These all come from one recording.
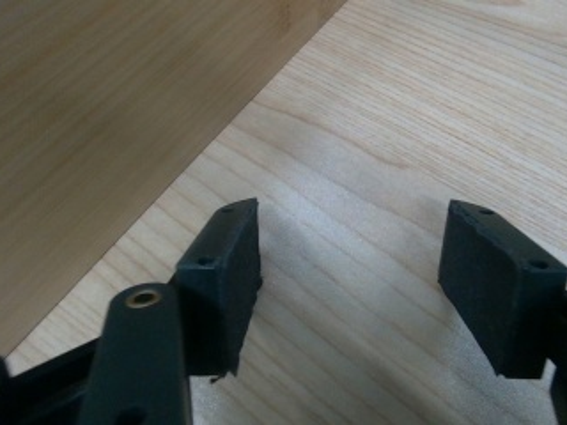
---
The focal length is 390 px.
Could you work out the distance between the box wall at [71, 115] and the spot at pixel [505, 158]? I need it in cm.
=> 12.1 cm
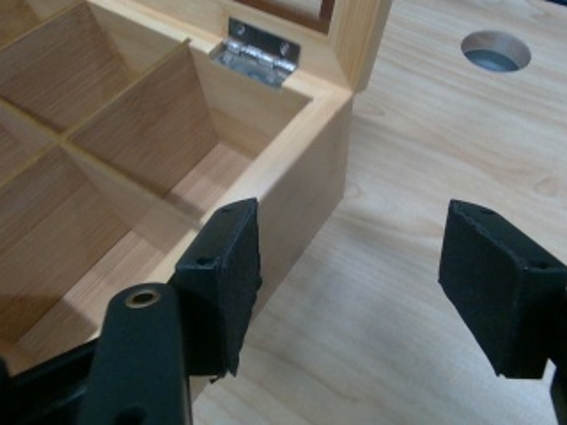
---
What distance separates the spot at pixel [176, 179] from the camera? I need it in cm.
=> 21.4 cm
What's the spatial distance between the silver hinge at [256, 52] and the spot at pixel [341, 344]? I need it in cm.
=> 13.4 cm
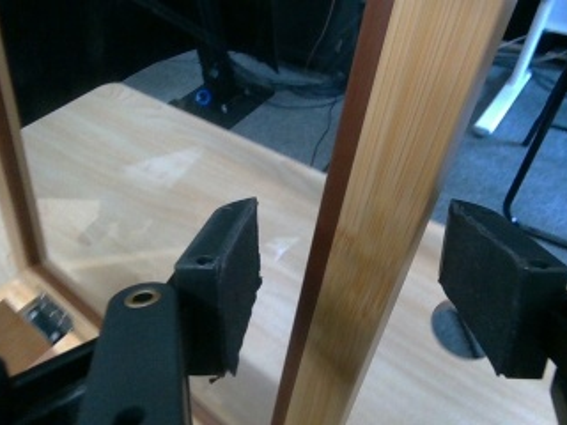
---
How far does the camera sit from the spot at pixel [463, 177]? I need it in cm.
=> 118.2 cm
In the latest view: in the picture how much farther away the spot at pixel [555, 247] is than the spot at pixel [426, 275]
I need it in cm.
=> 67.5 cm
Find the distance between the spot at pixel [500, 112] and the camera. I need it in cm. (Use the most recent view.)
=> 129.7 cm
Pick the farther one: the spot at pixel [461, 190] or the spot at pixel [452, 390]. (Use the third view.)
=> The spot at pixel [461, 190]
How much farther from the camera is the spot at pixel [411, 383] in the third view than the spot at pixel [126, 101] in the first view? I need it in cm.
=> 16.7 cm
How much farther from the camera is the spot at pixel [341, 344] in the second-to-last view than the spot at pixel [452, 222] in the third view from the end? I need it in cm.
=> 8.7 cm
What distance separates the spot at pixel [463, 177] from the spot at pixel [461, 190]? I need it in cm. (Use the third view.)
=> 5.4 cm
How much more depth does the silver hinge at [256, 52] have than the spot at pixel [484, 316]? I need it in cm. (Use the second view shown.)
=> 8.8 cm
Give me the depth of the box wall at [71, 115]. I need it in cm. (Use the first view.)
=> 8.4 cm
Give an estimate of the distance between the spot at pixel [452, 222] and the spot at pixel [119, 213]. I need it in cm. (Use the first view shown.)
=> 8.8 cm
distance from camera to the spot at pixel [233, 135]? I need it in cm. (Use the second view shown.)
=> 21.1 cm
